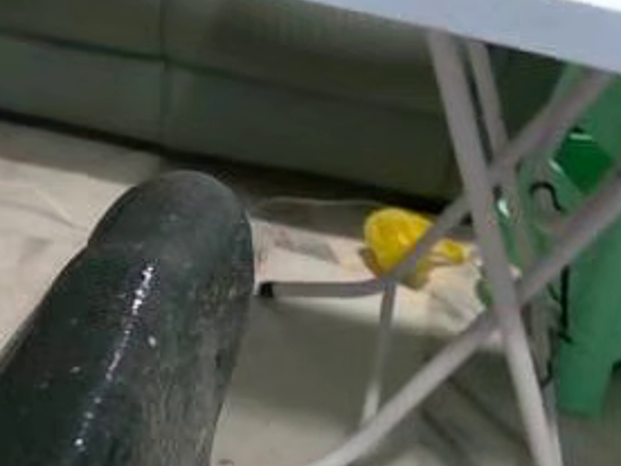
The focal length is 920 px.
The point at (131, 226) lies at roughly 85 mm from the camera.
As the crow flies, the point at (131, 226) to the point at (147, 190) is 11 mm.
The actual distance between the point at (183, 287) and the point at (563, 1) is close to 537 mm.
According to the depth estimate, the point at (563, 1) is 563 mm from the camera.
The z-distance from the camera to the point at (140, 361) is 68 mm.
